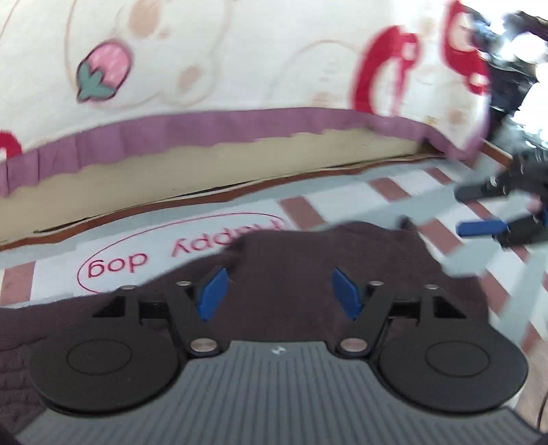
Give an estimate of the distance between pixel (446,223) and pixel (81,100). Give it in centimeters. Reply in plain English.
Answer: My estimate is 51.1 cm.
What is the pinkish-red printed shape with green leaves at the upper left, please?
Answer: A printed strawberry
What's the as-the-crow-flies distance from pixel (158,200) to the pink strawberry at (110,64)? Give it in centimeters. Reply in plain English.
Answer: Just about 20.5 cm.
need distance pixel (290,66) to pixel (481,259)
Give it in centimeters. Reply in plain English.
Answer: Close to 37.2 cm.
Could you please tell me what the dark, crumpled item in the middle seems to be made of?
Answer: It seems to be made of soft fabric.
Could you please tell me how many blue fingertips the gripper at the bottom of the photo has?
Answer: The gripper at the bottom has two blue fingertips.
